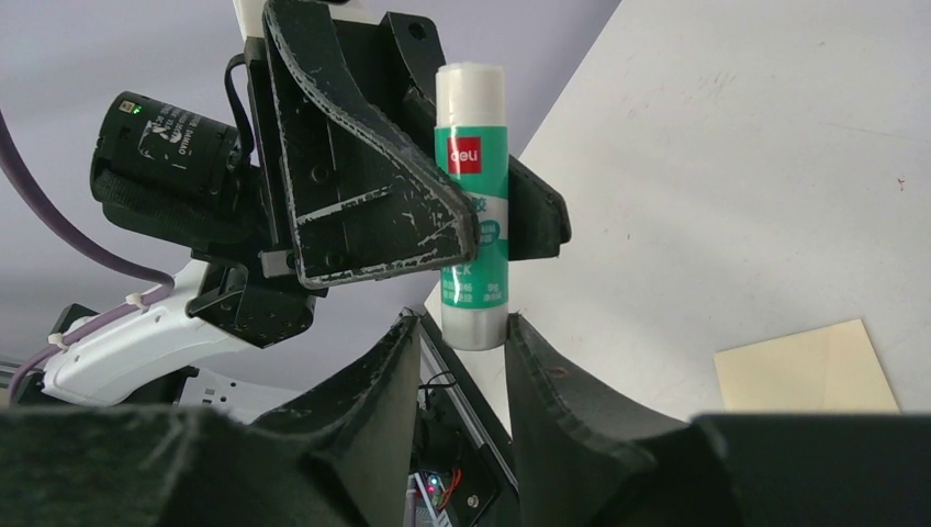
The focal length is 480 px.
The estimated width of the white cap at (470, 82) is 1.6 cm.
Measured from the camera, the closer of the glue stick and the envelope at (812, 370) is the glue stick.
